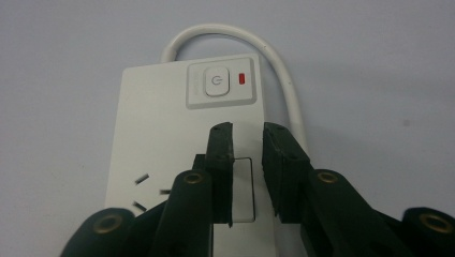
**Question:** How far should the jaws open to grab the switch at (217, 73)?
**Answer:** Approx. 1.3 centimeters.

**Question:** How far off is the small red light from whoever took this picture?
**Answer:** Approx. 12.9 centimeters.

